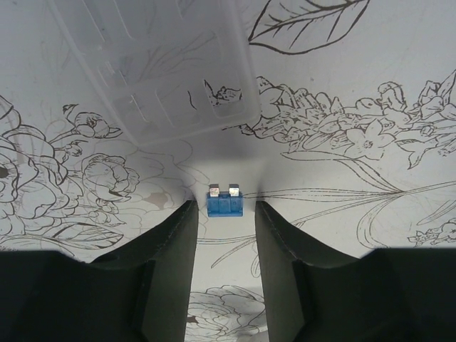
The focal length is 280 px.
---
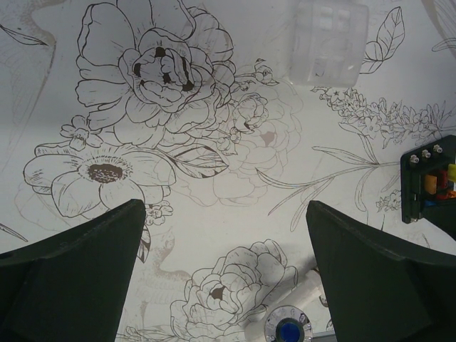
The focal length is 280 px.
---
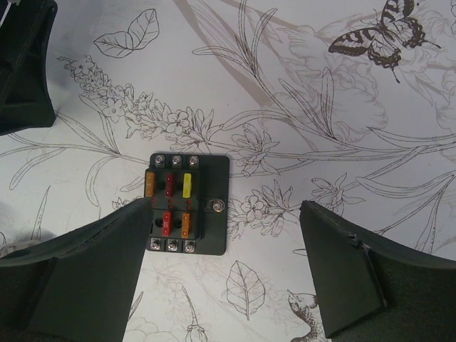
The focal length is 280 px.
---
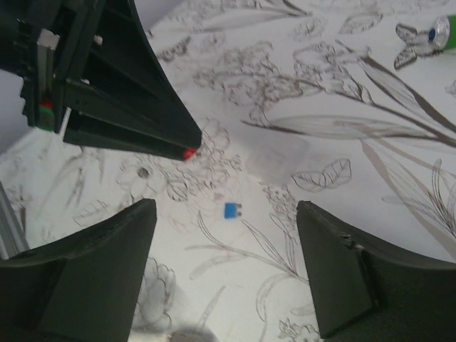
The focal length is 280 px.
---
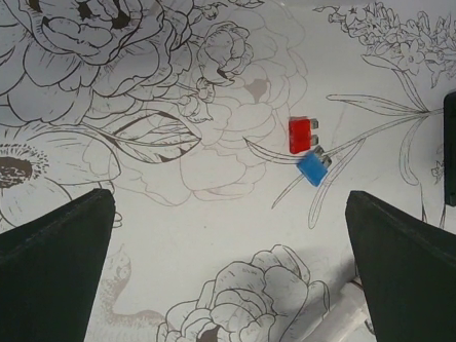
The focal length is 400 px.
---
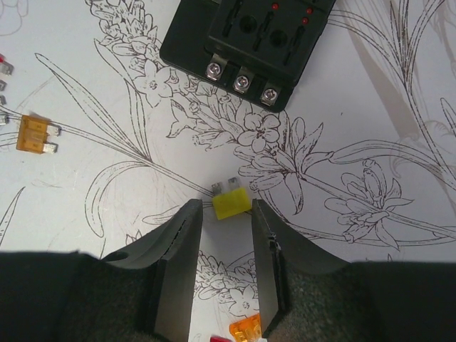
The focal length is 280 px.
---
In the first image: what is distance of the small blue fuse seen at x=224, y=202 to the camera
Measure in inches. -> ~5.8 inches
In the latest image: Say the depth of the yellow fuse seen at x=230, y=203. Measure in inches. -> ~5.9 inches
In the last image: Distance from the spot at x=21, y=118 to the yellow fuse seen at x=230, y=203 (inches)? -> ~4.8 inches
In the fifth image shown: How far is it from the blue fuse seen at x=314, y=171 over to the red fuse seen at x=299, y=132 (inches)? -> ~1.1 inches
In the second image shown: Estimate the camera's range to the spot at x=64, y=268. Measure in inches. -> ~3.1 inches
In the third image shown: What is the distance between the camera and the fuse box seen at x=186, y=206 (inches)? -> ~8.9 inches
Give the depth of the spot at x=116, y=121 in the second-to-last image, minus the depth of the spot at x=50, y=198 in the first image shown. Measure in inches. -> 1.7 inches
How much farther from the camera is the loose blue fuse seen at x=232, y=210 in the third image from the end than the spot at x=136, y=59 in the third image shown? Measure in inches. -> 2.6 inches
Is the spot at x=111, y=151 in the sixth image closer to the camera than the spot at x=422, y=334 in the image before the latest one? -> no
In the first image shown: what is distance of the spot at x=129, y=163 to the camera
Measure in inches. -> ~5.2 inches
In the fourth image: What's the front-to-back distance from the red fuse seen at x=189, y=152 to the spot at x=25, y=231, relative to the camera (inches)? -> ~8.6 inches
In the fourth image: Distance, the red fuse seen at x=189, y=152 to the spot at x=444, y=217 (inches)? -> ~9.3 inches
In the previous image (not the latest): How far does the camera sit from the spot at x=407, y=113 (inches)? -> ~10.1 inches
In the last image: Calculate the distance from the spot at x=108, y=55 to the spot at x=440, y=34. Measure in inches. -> ~6.9 inches
